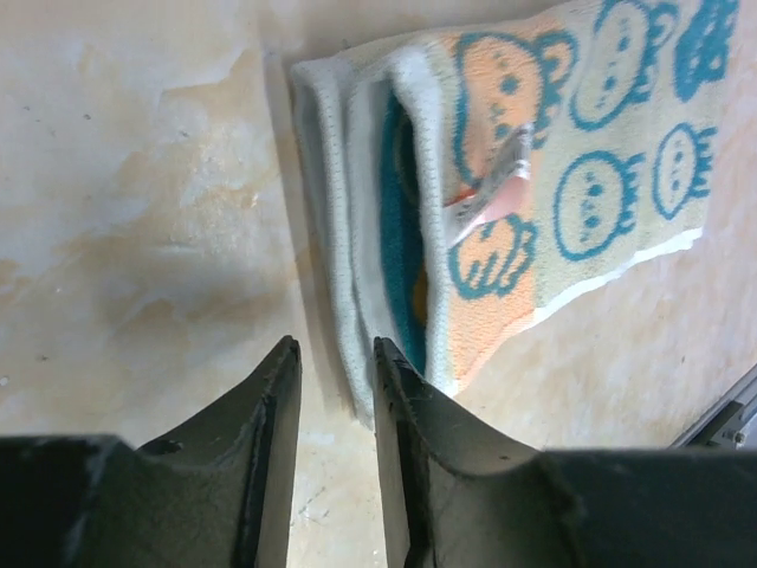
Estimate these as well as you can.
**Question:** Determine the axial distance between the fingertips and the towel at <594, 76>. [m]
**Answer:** ~0.10 metres.

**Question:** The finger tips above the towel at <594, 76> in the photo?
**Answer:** No.

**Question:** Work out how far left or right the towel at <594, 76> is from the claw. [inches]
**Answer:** 4 inches right.

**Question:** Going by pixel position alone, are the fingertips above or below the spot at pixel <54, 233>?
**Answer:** Below.

